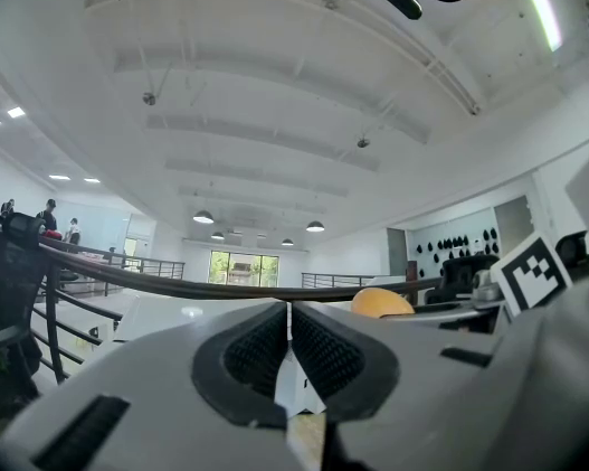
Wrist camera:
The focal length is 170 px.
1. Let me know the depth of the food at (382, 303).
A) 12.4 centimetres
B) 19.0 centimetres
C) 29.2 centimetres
B
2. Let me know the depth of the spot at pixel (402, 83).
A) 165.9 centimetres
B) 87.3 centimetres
A
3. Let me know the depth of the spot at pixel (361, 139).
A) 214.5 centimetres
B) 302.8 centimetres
A
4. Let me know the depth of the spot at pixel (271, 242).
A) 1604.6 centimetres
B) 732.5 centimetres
B
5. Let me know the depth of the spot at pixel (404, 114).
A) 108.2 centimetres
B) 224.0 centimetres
B
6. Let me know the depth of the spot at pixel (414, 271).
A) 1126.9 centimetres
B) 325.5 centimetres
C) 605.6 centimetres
B
